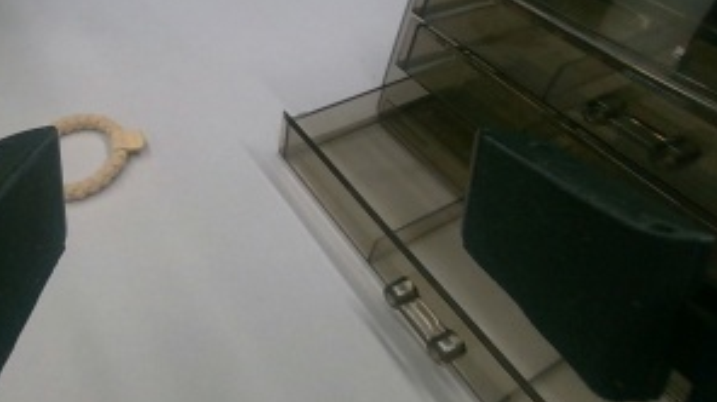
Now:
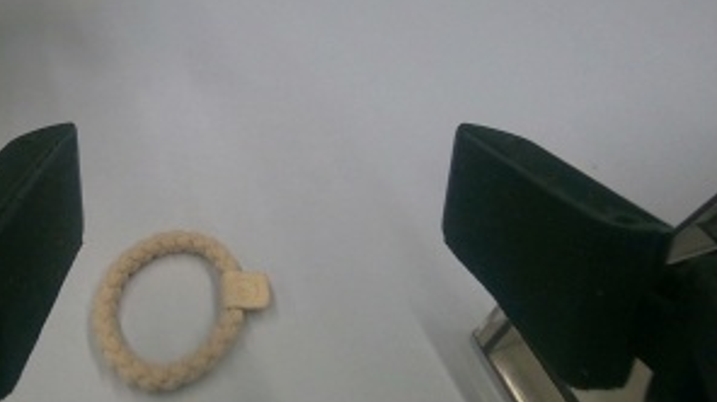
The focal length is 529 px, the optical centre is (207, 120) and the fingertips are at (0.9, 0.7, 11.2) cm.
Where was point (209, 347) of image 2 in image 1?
[104, 170]
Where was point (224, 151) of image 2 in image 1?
[109, 71]
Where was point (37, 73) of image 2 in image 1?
out of view
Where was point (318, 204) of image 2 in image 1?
[177, 95]
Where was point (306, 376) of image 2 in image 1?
[170, 182]
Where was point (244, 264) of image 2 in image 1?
[125, 127]
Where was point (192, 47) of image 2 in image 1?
[81, 13]
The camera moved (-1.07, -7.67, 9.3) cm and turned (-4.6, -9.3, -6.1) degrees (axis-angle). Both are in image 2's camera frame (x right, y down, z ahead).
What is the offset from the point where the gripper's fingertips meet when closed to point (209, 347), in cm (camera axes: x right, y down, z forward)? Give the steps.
Same point in image 1: (104, 170)
Lens distortion: small
Without the rotation = (104, 170) rotated by (4.6, 9.3, 6.1) degrees = (189, 120)
Disparity in y = 120 - 347 = -227 px
Pixels from centre = 120 - 120 = 0 px
Depth = (focal length × move down - pixels from centre × move ahead) / disparity = (529 × (-7.67) - 0 × 9.3) / (-227) = (-4057.43 - 0) / (-227) = -4057.43 / (-227) = 17.9 cm
Right of the camera = (x - centre x) × depth / focal length = (209 - 207) × 17.9 / 529 = 0.1 cm
Down from the camera = (y - centre y) × depth / focal length = (347 - 120) × 17.9 / 529 = 7.7 cm
Offset = (right, down, depth) - fingertips = (0.1, 7.7, 17.9) - (0.9, 0.7, 11.2) = (-0.8, 7.0, 6.7) cm
Is that point where the fingertips would close? no
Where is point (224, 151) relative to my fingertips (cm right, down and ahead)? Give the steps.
Same point in image 1: (109, 71)
Lens distortion: small
Without the rotation = (109, 71) rotated by (4.6, 9.3, 6.1) degrees = (203, 23)
Disparity in y = 23 - 151 = -128 px
Pixels from centre = 23 - 120 = -97 px
Depth = (focal length × move down - pixels from centre × move ahead) / disparity = (529 × (-7.67) - (-97) × 9.3) / (-128) = (-4057.43 - (-902.1)) / (-128) = -3155.33 / (-128) = 24.7 cm
Right of the camera = (x - centre x) × depth / focal length = (224 - 207) × 24.7 / 529 = 0.8 cm
Down from the camera = (y - centre y) × depth / focal length = (151 - 120) × 24.7 / 529 = 1.4 cm
Offset = (right, down, depth) - fingertips = (0.8, 1.4, 24.7) - (0.9, 0.7, 11.2) = (-0.1, 0.7, 13.5) cm
Is that point where the fingertips would close? no
